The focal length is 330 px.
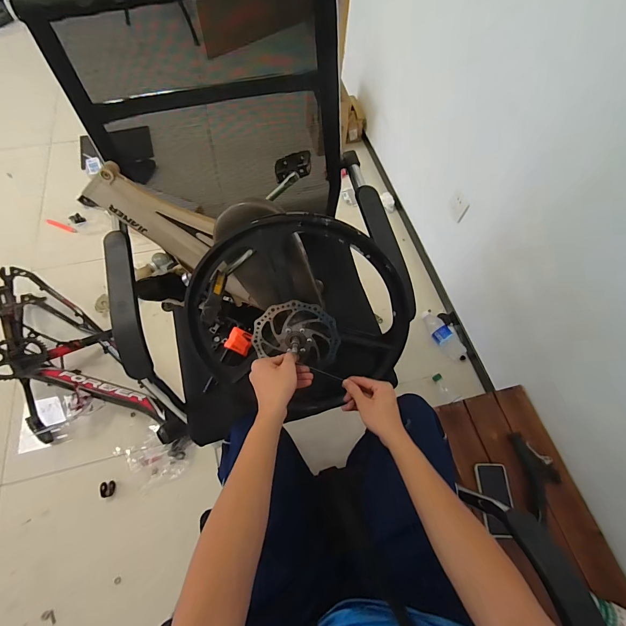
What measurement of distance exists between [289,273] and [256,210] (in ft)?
0.386

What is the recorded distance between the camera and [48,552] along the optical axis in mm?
930

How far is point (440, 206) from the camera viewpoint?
1196 mm

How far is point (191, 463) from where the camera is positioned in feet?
3.425

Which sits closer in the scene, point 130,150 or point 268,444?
point 268,444

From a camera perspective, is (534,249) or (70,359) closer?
(534,249)

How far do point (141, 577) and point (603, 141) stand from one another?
1.527m

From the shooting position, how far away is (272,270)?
1.889ft

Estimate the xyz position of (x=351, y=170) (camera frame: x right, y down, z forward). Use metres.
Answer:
(0.083, -0.303, 0.699)

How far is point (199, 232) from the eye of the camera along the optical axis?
2.001ft

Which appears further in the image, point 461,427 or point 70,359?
point 70,359

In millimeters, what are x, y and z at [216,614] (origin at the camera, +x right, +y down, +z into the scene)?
(-89, 280, 304)

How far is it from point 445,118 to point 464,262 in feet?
1.580

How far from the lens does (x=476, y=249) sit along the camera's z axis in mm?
1085

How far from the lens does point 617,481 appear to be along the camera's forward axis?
2.616 ft

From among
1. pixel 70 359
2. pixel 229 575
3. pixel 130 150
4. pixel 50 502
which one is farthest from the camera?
pixel 130 150

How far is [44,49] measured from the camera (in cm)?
47.8

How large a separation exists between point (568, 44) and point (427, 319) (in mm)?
816

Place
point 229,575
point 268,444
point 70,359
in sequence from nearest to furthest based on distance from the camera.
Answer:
point 229,575
point 268,444
point 70,359

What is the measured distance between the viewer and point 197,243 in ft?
2.031

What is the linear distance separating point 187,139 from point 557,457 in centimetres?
201.6

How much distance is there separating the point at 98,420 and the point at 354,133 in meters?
1.699

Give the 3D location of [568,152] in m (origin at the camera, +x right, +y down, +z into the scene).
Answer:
(0.572, -0.360, 0.733)
